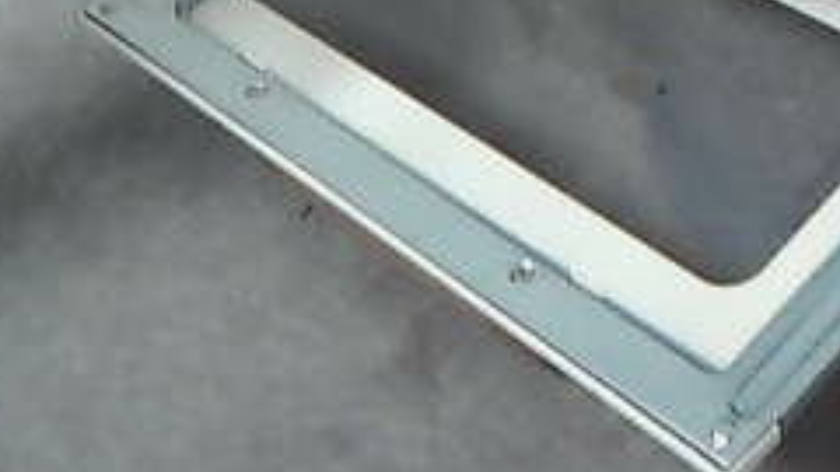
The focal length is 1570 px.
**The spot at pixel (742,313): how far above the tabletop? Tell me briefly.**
It's 1.4 inches up.

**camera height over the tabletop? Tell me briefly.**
The camera is at 14.7 inches.

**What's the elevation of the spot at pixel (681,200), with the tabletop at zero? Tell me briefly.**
Its height is 0.0 inches.

